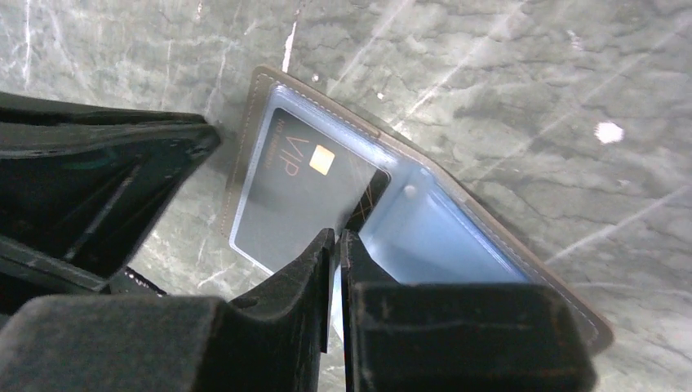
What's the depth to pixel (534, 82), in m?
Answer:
0.112
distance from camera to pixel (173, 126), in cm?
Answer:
14.9
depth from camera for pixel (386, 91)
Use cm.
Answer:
13.4
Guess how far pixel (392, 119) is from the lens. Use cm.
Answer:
13.7
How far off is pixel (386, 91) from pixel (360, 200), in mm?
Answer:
45
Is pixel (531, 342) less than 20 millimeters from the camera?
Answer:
no
